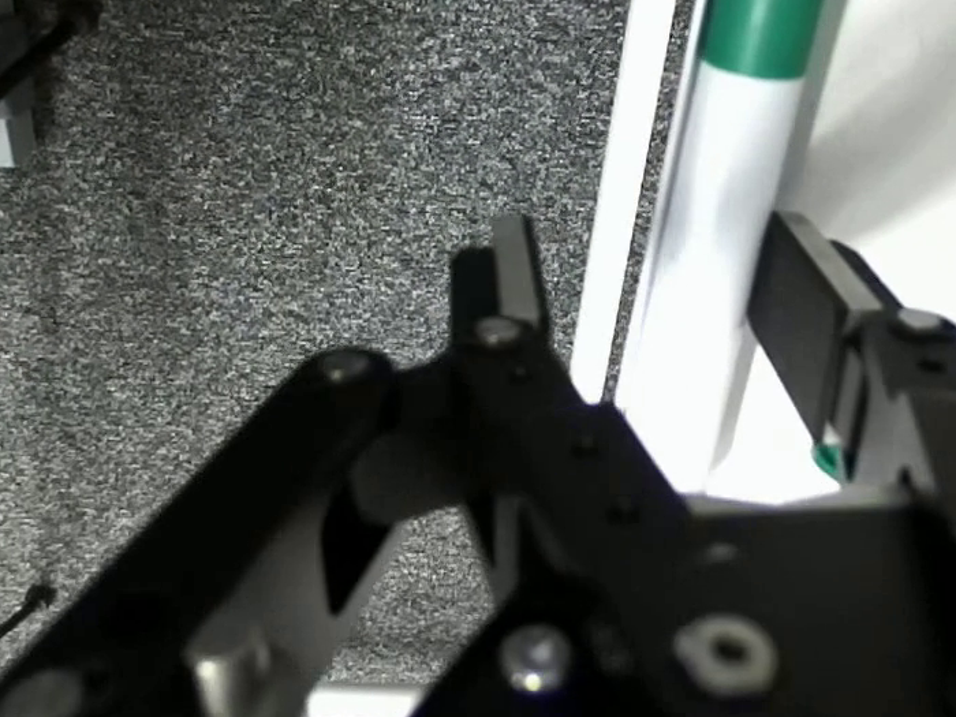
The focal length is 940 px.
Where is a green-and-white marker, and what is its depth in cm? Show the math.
Location: (717, 145)
Endpoints: (685, 120), (787, 144)
Apparent size = sqrt((787 - 685)**2 + (144 - 120)**2) = 105 px
Real size ~ 1.7 cm
Depth = focal length * real size / apparent size = 940 * 1.7 / 105 = 15.2 cm
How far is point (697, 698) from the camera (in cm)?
6.8
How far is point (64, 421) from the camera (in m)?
0.958
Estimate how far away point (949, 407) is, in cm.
10.7
